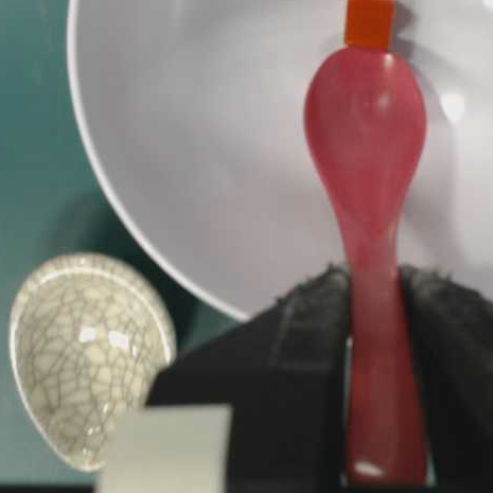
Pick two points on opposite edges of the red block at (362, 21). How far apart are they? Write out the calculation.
Physical size ≈ 1.4 cm
Endpoints: (346, 20), (392, 25)
Size in the image = √((392 - 346)² + (25 - 20)²) = 46 px
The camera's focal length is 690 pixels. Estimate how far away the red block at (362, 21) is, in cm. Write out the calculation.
Distance from the camera = focal length × physical size / size in the image = 690 × 1.4 / 46 = 21.0 cm
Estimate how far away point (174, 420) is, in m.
0.07
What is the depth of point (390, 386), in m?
0.13
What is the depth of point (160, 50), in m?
0.21
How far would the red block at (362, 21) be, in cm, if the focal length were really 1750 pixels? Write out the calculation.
Distance from the camera = focal length × physical size / size in the image = 1750 × 1.4 / 46 = 53.3 cm
